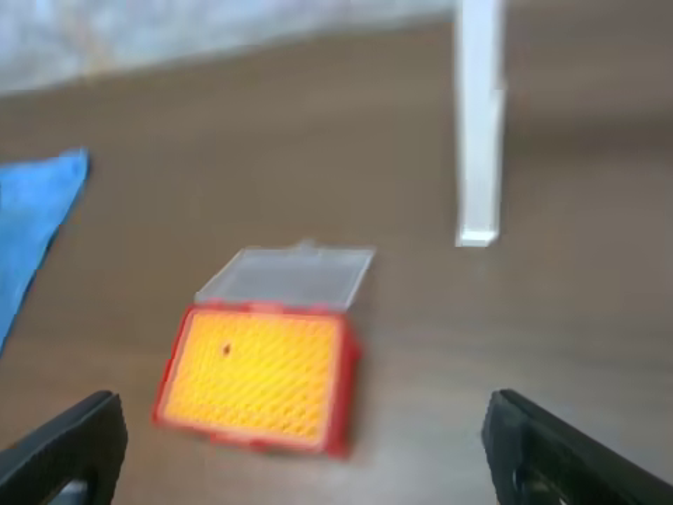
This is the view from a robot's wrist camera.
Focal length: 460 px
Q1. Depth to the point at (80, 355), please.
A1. roughly 408 mm

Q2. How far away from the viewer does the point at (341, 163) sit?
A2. roughly 448 mm

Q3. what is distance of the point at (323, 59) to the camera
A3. roughly 537 mm

